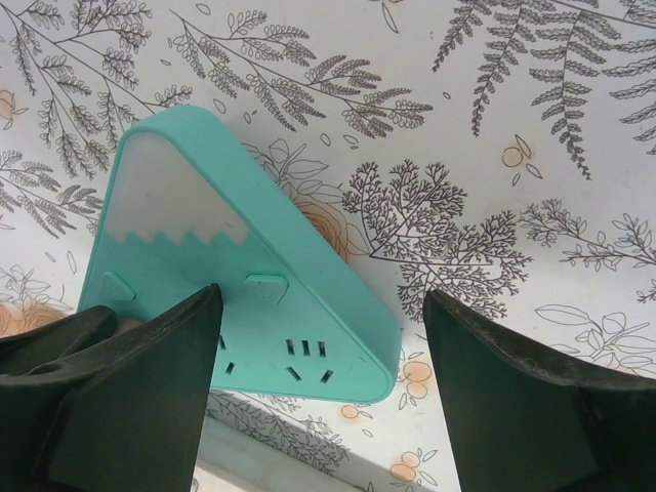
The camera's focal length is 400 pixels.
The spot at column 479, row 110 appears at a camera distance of 14.8 cm.
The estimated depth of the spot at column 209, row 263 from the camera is 14.2 cm.
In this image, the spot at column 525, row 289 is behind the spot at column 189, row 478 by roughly 5.3 cm.
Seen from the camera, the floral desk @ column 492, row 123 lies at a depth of 14.9 cm.
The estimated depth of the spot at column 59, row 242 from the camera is 21.2 cm.
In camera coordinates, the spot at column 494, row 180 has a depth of 15.4 cm.
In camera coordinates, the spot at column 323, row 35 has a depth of 15.3 cm.
